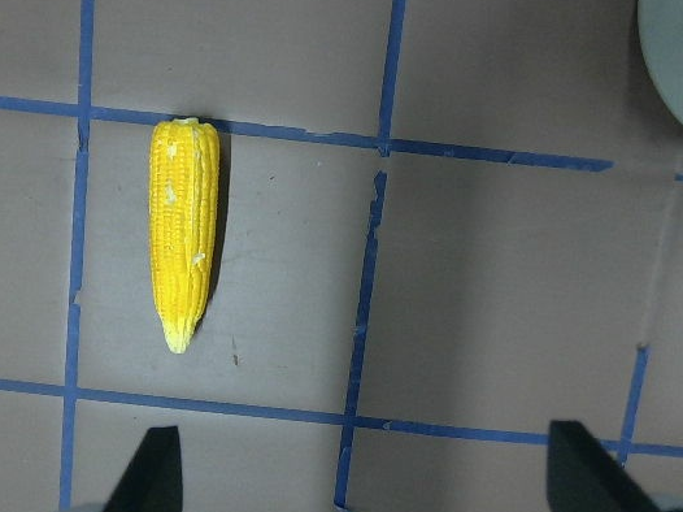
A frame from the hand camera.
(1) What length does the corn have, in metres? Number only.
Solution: 0.188
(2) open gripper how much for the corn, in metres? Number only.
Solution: 0.049
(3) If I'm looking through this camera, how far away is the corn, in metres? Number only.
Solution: 0.441
